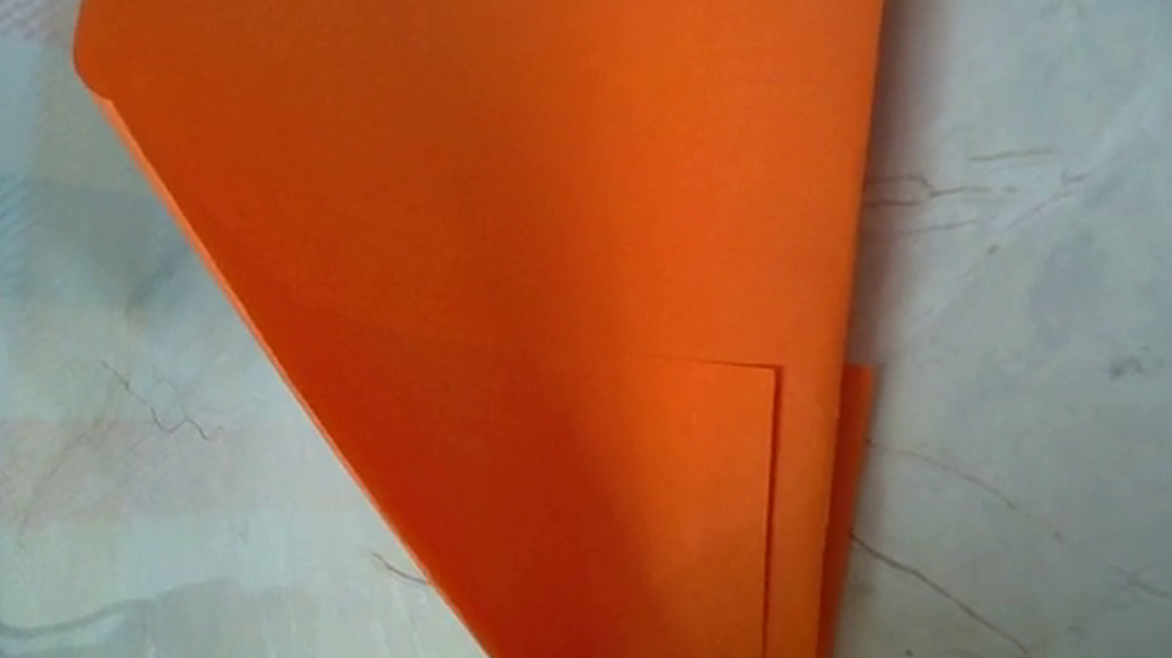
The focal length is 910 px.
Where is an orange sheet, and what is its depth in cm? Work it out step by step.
Position in the image: (499, 117)
Opposite edges: (201, 251), (845, 312)
Span in the image = √((845 − 201)² + (312 − 251)²) = 647 px
Physical span ≈ 6.2 cm
Distance from the camera = focal length × physical span ÷ span in the image = 910 × 6.2 ÷ 647 = 8.7 cm
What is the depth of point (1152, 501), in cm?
6.0
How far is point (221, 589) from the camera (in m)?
0.18
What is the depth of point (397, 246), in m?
0.09
